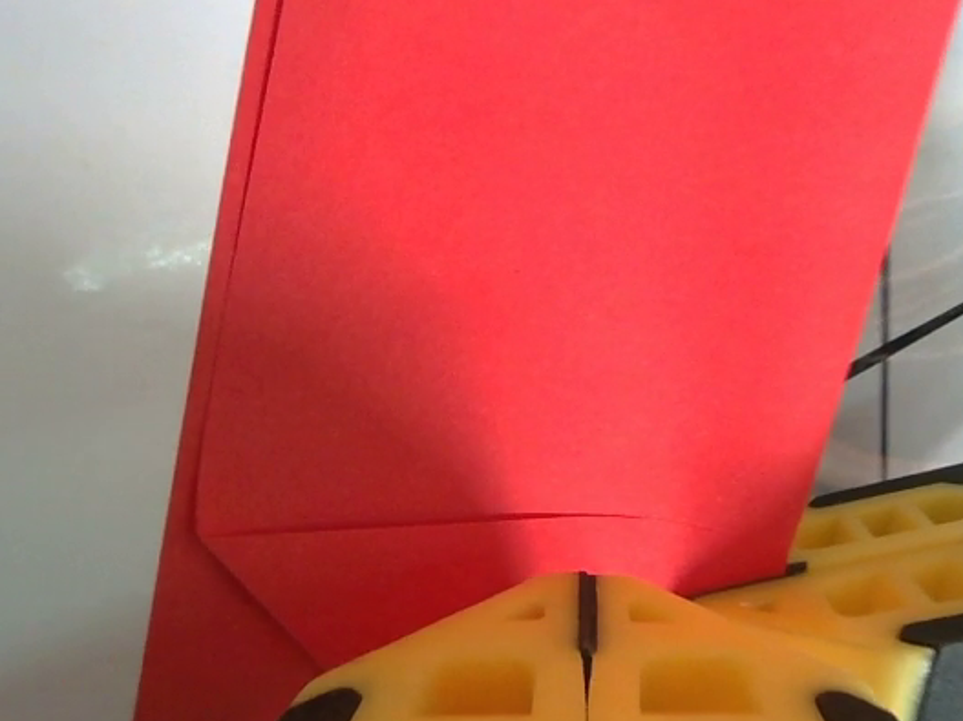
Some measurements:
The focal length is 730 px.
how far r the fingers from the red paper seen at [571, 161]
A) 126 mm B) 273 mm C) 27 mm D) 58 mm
D)

